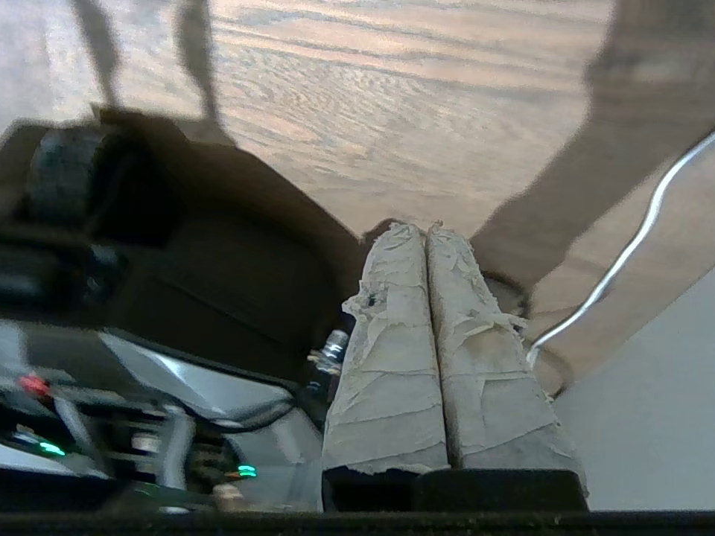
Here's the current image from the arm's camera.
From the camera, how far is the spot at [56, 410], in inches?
25.5 in from the camera.
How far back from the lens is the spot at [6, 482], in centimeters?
Around 44.3 cm.
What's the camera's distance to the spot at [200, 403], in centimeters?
The depth is 42.2 cm.
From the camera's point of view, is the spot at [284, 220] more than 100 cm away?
no
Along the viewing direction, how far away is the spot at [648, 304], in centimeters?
Approximately 64.5 cm.
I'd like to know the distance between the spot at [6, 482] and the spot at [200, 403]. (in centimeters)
roughly 19.5 cm
